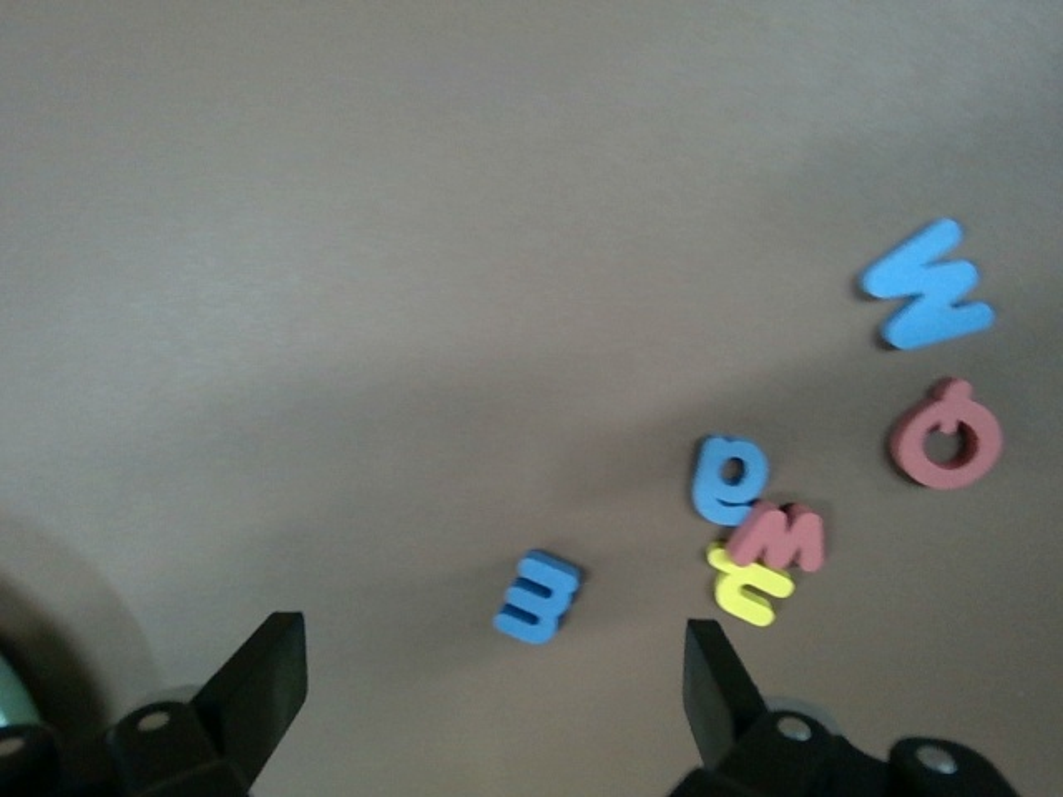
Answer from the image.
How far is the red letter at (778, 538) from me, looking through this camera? Roughly 9.1 in.
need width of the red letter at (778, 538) Roughly 1.3 in.
